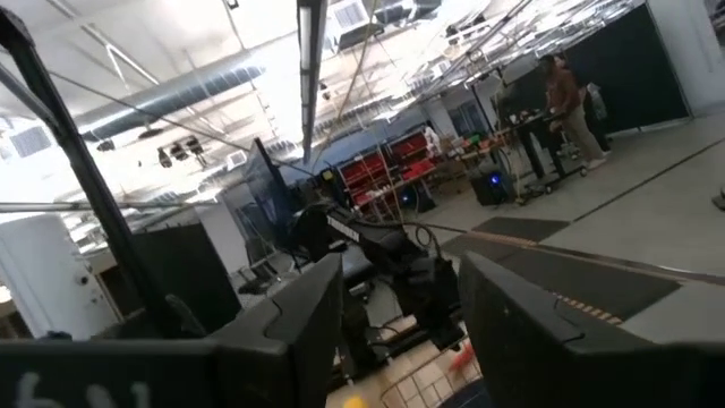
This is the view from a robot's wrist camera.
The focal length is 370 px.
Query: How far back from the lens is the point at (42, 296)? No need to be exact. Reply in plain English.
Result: Around 335 centimetres.
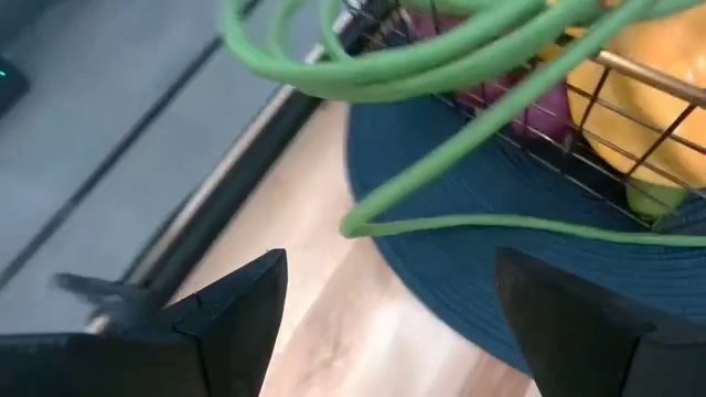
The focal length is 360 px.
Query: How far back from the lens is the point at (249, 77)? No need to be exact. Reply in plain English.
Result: Around 157 centimetres.
